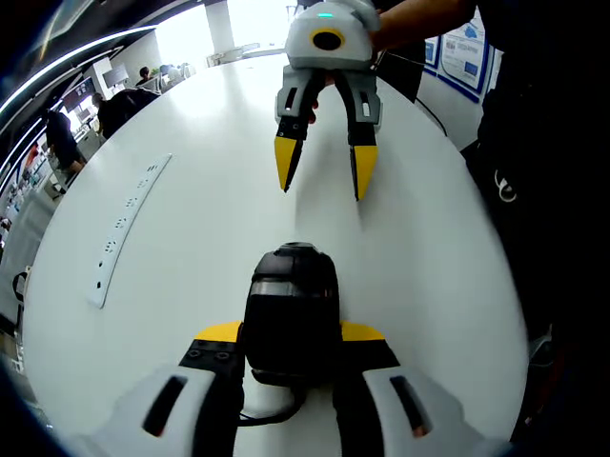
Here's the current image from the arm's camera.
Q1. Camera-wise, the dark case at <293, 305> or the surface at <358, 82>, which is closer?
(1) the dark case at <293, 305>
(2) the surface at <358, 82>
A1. 1

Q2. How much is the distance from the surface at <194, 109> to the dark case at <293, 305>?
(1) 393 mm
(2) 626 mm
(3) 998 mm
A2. 2

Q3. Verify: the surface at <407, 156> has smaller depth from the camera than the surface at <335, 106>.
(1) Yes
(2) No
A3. 1

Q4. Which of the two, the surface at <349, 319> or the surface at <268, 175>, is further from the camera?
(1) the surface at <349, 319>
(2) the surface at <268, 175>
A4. 2

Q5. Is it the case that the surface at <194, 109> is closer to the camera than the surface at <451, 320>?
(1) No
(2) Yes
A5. 1

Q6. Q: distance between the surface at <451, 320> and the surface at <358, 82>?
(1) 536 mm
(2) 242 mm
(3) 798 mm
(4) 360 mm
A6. 2

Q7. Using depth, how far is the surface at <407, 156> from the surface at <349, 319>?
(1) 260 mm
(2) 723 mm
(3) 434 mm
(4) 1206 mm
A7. 1

